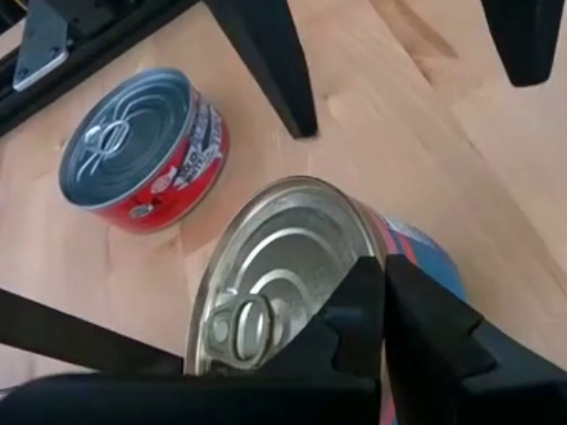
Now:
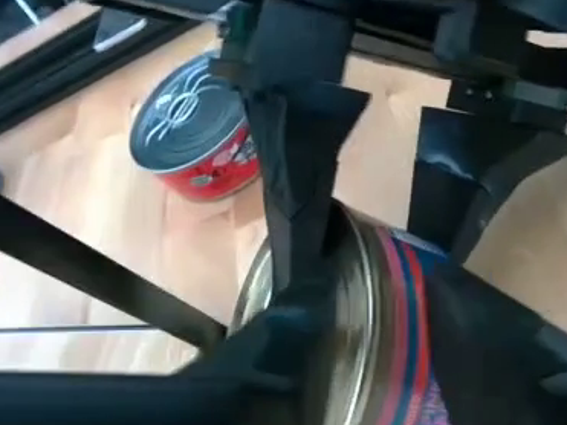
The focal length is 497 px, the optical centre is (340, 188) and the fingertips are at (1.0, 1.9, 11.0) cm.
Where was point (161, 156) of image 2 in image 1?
[94, 191]
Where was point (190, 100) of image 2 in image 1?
[120, 128]
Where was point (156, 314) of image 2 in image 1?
[104, 358]
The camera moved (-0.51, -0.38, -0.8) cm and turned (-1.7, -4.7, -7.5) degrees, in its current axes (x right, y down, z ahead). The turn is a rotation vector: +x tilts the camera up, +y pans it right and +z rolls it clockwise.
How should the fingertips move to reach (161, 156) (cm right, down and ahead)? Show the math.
Match in image 1: (94, 191)
Lens distortion: small
With the camera's turn undone = (94, 191) rotated by (1.7, 4.7, 7.5) degrees = (145, 148)
Shift in x = 145 - 161 = -16 px
Pixels from centre = 145 - 340 = -195 px
Depth = (focal length × move right - pixels from centre × move ahead) / shift = (497 × (-0.51) - (-195) × (-0.8)) / (-16) = (-253.47 - 156) / (-16) = -409.47 / (-16) = 25.6 cm
Right of the camera = (x - centre x) × depth / focal length = (161 - 340) × 25.6 / 497 = -9.2 cm
Down from the camera = (y - centre y) × depth / focal length = (156 - 188) × 25.6 / 497 = -1.6 cm
From the fingertips = (right, down, depth) - fingertips = (-9.2, -1.6, 25.6) - (1.0, 1.9, 11.0) = (-10.2, -3.5, 14.6) cm
Between the fingers? no
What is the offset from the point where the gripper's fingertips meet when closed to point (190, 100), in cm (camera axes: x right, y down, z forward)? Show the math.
Match in image 1: (120, 128)
Lens distortion: small
With the camera's turn undone = (120, 128) rotated by (1.7, 4.7, 7.5) degrees = (176, 90)
Shift in x = 176 - 190 = -14 px
Pixels from centre = 176 - 340 = -164 px
Depth = (focal length × move right - pixels from centre × move ahead) / shift = (497 × (-0.51) - (-164) × (-0.8)) / (-14) = (-253.47 - 131.2) / (-14) = -384.67 / (-14) = 27.5 cm
Right of the camera = (x - centre x) × depth / focal length = (190 - 340) × 27.5 / 497 = -8.3 cm
Down from the camera = (y - centre y) × depth / focal length = (100 - 188) × 27.5 / 497 = -4.9 cm
From the fingertips = (right, down, depth) - fingertips = (-8.3, -4.9, 27.5) - (1.0, 1.9, 11.0) = (-9.3, -6.8, 16.5) cm
Between the fingers? no
